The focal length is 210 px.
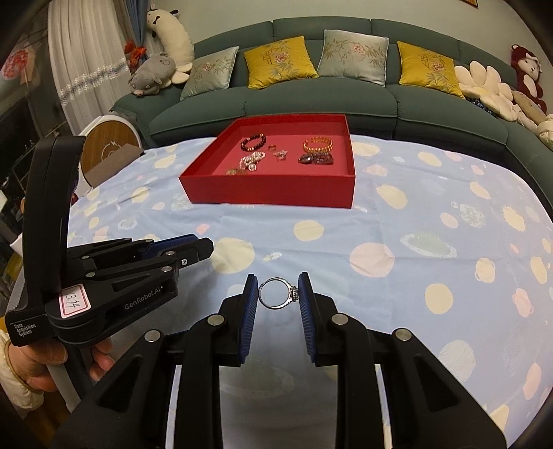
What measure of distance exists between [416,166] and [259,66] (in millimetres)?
1188

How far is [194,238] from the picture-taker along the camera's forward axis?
18.6cm

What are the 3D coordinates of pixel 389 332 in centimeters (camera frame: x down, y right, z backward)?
(9.1, 9.4, -14.4)

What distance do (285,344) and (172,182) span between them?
35.4 cm

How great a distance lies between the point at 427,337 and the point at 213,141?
1.365 feet

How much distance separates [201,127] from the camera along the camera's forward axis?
3.265 feet

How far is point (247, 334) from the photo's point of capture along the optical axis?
0.082 metres

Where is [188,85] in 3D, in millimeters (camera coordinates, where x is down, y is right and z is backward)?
(-998, -638, -1196)

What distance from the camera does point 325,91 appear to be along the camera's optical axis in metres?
0.811

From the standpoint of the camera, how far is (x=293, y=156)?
1.198 feet

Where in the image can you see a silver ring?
(277, 294)

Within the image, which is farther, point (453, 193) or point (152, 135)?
point (152, 135)

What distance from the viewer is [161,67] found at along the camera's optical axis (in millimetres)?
1002

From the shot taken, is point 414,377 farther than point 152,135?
No

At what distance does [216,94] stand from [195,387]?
1.344m

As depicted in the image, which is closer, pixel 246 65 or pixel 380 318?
pixel 380 318

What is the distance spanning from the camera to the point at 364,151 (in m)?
0.348

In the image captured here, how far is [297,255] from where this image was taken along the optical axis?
218 millimetres
